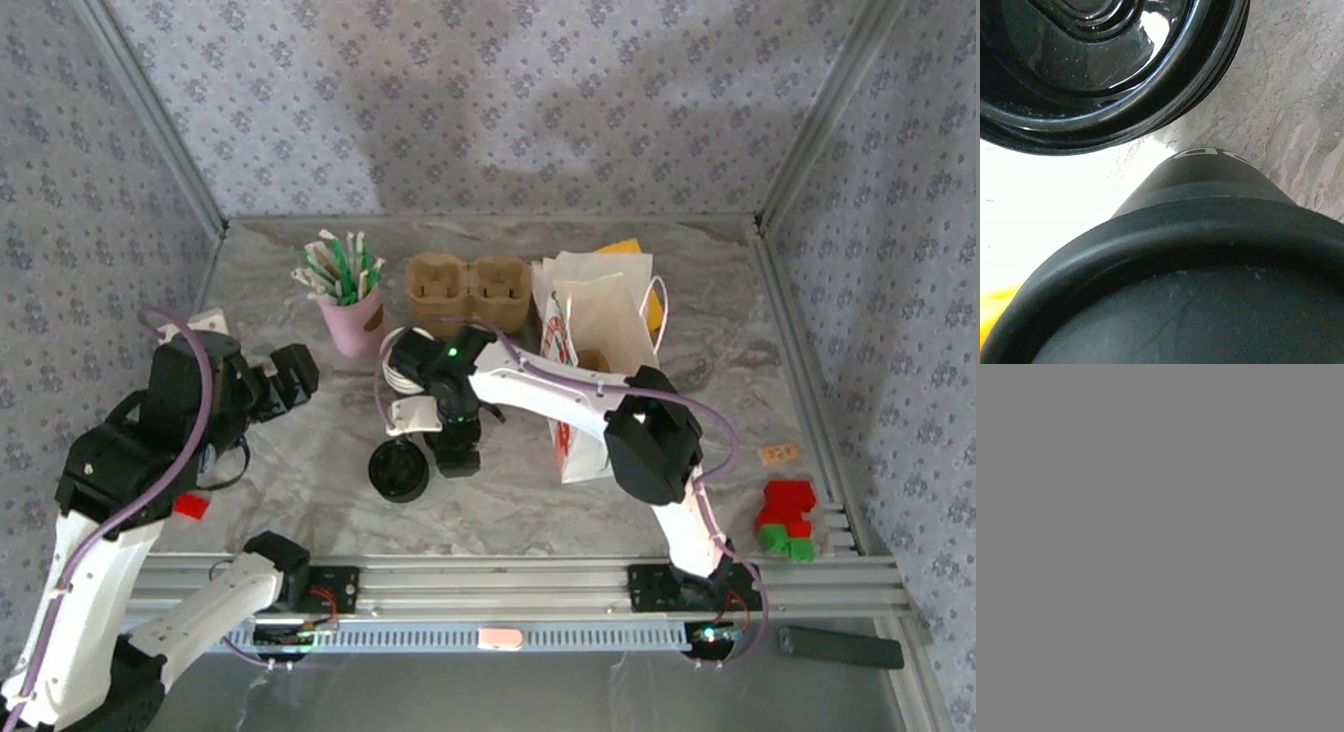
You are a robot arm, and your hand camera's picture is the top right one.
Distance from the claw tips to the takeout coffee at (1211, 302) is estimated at 48 millimetres.
